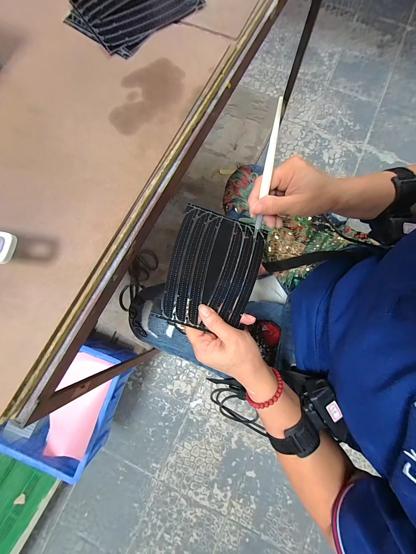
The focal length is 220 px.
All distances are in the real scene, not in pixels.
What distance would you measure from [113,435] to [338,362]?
104.0 centimetres

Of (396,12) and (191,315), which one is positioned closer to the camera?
(191,315)

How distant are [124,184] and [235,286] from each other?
0.19 meters

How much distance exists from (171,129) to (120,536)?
1.38 metres

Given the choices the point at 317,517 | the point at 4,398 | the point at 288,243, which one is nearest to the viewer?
the point at 4,398

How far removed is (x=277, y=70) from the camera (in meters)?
1.20

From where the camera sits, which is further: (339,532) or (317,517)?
(317,517)

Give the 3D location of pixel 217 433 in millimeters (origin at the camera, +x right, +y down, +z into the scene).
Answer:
(39, 654, 905)

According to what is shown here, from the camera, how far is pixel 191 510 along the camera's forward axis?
2.837 ft

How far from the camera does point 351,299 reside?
277mm

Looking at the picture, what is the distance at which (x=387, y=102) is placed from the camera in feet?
3.63

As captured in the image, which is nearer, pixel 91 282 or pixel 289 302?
pixel 91 282

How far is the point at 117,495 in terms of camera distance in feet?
2.88

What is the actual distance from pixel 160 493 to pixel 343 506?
0.97m

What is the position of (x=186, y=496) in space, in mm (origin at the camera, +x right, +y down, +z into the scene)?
(-87, 890, 877)

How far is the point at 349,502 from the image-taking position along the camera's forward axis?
22.3 centimetres

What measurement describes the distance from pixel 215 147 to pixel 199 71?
24.00 inches

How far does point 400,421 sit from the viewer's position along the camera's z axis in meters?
0.16

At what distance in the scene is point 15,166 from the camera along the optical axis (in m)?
0.27

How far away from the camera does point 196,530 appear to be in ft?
2.79

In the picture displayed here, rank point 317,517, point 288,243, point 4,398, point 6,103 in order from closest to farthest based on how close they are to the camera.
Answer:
1. point 4,398
2. point 317,517
3. point 6,103
4. point 288,243

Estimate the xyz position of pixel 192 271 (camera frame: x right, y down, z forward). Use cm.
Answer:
(-2.0, -0.8, 28.5)

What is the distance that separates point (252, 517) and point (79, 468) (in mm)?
726
